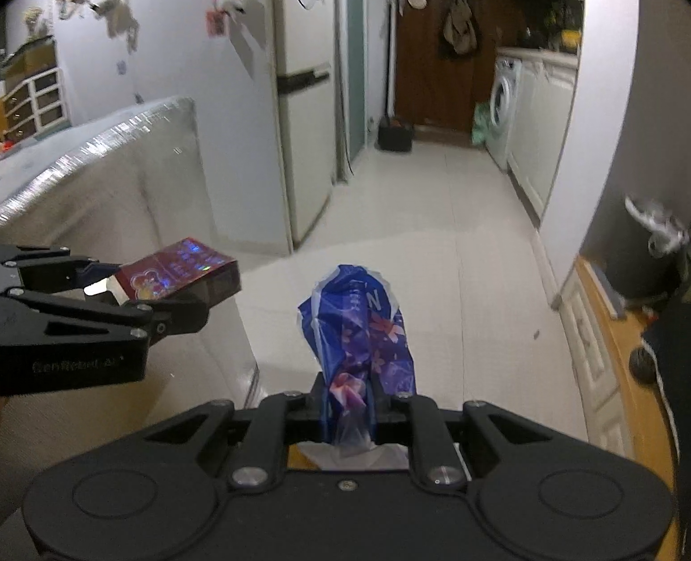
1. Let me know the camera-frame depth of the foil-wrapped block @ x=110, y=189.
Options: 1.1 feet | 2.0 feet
1.1 feet
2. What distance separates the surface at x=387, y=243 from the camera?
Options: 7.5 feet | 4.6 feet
4.6 feet
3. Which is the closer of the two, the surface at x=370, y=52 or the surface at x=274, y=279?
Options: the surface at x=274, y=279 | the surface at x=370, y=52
the surface at x=274, y=279
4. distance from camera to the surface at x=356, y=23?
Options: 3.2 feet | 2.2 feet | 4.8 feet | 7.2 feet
4.8 feet
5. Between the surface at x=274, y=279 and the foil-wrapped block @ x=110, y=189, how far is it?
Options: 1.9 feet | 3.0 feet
3.0 feet
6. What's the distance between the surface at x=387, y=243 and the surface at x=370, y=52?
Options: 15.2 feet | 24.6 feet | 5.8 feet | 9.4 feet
5.8 feet
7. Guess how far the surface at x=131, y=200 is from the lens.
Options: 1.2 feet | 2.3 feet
1.2 feet
